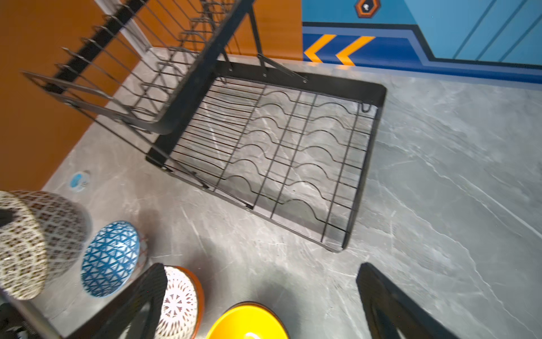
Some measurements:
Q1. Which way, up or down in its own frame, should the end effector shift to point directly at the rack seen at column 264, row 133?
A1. Move the gripper down.

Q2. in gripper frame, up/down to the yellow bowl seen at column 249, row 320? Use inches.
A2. Estimate: 7.9 inches down.

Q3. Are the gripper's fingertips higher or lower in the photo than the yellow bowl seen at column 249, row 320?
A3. The gripper's fingertips are higher in the photo.

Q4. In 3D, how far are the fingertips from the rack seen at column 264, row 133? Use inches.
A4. Looks like 14.0 inches.

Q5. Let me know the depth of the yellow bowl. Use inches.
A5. It's roughly 10.1 inches from the lens.

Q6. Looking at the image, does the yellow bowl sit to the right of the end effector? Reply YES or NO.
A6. NO

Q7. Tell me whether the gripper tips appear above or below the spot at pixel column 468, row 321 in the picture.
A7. In the picture, the gripper tips are above the spot at pixel column 468, row 321.

